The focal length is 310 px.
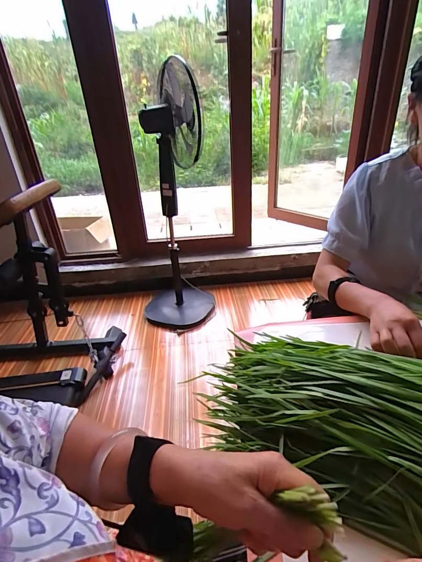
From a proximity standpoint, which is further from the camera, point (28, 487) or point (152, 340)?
point (152, 340)

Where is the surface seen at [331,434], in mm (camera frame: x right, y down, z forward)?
(139, 177, 360)

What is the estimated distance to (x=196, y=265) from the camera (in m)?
2.202

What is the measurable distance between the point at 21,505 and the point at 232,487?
151mm

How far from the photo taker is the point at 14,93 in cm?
179.5

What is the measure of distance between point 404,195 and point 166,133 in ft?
3.995

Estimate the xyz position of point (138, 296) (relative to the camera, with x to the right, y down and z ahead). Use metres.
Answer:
(-0.507, 0.108, 2.185)

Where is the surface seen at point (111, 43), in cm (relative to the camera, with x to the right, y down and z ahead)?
(-47.8, -114.6, 150.5)

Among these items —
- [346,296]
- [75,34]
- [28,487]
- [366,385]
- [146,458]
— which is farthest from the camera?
[75,34]

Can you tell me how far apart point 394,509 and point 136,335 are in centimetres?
167.7

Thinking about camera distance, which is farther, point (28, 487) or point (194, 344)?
point (194, 344)

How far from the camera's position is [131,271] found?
2236mm

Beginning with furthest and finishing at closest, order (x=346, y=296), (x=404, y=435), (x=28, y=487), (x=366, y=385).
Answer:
(x=346, y=296) → (x=366, y=385) → (x=404, y=435) → (x=28, y=487)

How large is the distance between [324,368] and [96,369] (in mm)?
1411

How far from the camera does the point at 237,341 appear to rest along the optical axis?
57.5cm

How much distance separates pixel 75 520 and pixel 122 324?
1.823 m

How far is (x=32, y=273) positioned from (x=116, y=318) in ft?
2.051

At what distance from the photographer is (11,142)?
1889 millimetres

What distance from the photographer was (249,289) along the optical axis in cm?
210.6

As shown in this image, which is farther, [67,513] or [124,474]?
[124,474]

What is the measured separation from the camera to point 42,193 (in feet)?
4.337

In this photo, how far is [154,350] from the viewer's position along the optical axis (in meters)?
1.716

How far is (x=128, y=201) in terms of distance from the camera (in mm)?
2109
